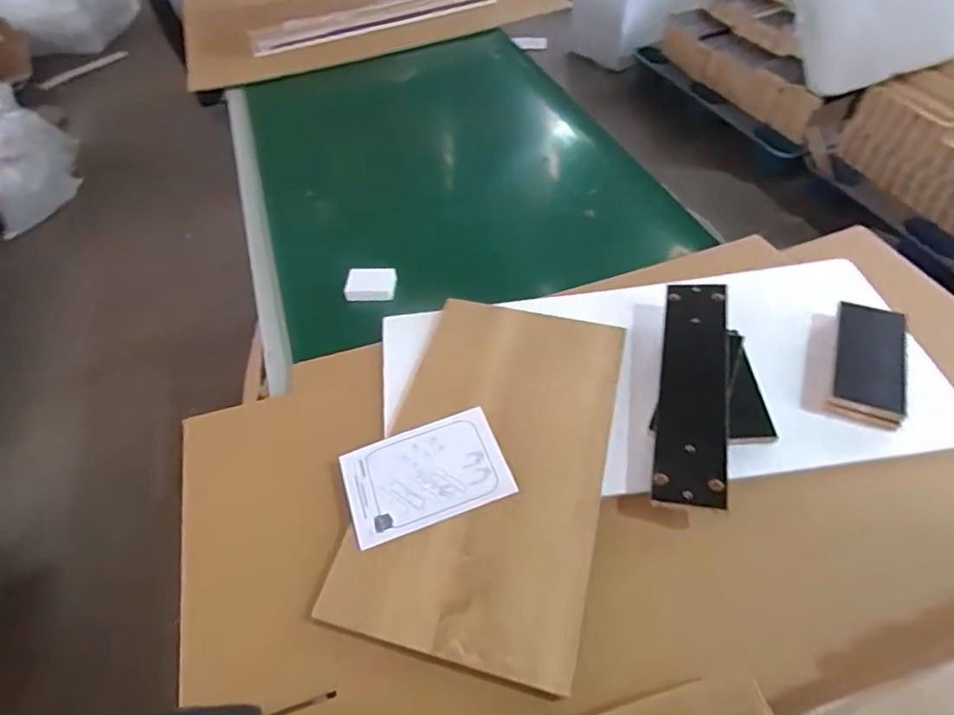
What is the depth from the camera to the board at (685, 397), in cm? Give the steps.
Opposite edges: (689, 283), (689, 506)
True size parallel to the image plane ≈ 30.9 cm
Size in the image = 506 − 283 = 223 px
Focal length ≈ 550 px
Depth = focal length × true size ÷ size in the image = 550 × 30.9 ÷ 223 = 76.2 cm
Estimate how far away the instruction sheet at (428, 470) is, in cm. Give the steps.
Opposite edges: (348, 506), (500, 448)
True size parallel to the image plane ≈ 21.7 cm
Size in the image = √((500 − 348)² + (506 − 448)²) = 163 px
Depth = focal length × true size ÷ size in the image = 550 × 21.7 ÷ 163 = 73.2 cm
